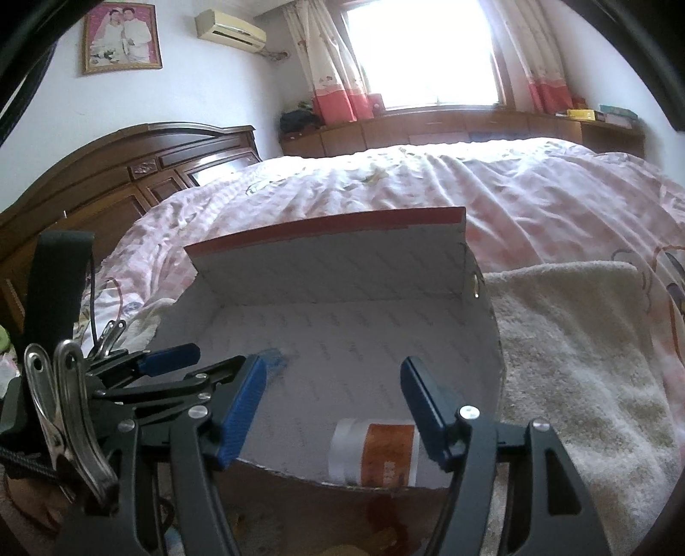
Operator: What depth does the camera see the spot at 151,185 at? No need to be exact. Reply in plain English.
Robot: It's 93 cm away.
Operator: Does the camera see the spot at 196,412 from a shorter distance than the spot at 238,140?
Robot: Yes.
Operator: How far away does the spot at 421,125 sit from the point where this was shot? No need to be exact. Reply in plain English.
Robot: Somewhere near 176 cm.
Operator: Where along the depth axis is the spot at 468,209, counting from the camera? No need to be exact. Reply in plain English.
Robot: That's 30 cm.
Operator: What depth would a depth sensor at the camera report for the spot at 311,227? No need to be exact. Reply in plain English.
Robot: I'd say 20 cm.
